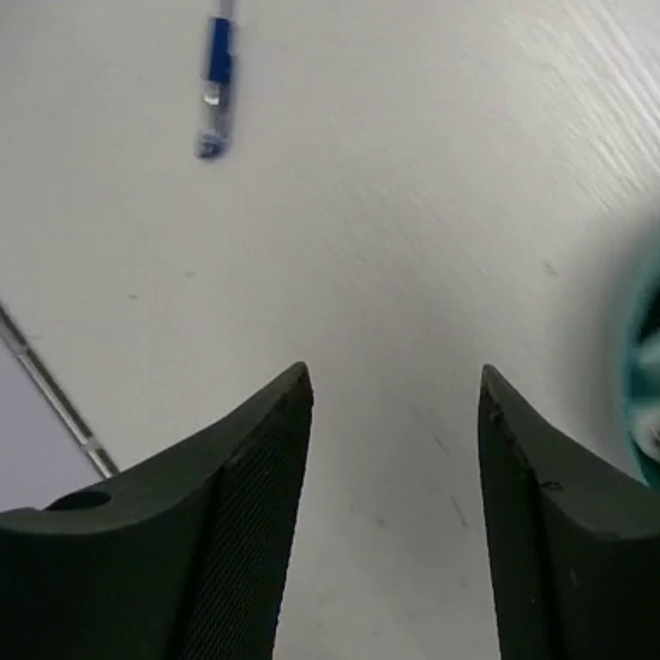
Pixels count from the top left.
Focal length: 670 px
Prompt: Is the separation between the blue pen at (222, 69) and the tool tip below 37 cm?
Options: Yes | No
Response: Yes

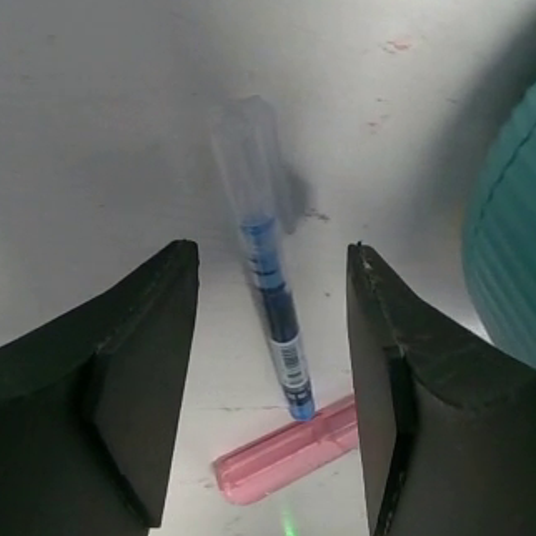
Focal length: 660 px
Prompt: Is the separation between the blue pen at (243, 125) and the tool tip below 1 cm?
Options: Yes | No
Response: No

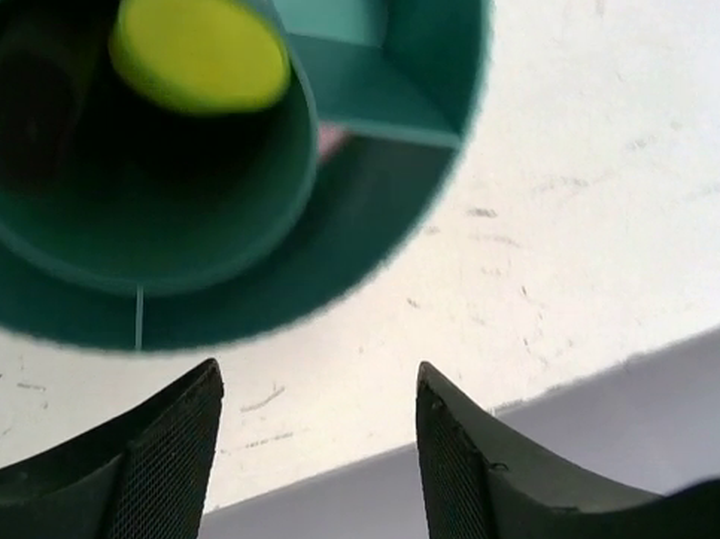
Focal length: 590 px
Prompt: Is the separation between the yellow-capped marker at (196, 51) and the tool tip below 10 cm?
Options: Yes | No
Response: Yes

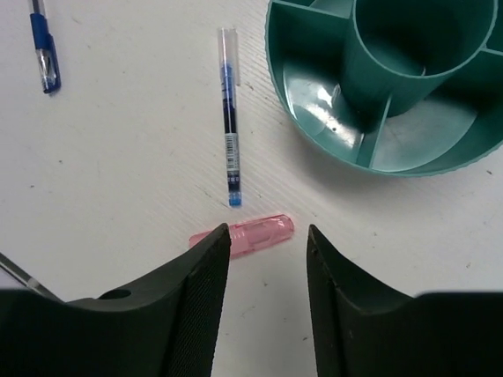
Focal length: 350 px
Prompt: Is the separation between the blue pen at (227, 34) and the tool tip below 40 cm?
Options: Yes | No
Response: Yes

